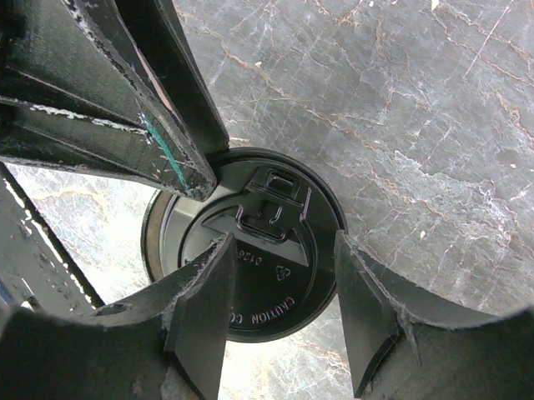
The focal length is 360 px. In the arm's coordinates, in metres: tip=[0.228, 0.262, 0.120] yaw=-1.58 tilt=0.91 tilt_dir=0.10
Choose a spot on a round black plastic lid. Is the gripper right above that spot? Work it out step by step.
Round black plastic lid: pixel (271, 204)
Going straight down, the gripper lands at: (287, 240)
Error right in the image ≈ -0.007 m
Error up in the image ≈ 0.016 m
Image right, in the arm's axes = (cos(yaw), sin(yaw)) = (cos(-1.58), sin(-1.58)) = (-0.009, -1.000)
Image up, in the arm's axes = (-sin(yaw), cos(yaw)) = (1.000, -0.009)
Move = error right × image right + error up × image up = -0.007 × (-0.009, -1.000) + 0.016 × (1.000, -0.009) = (0.016, 0.007) m
Goal = tip + move = (0.228, 0.262) + (0.016, 0.007) = (0.244, 0.269) m
Length of the move = √(0.016² + 0.007²) = 0.017 m
Lined up (within 0.02 m)? 0.017 < 0.02, so yes
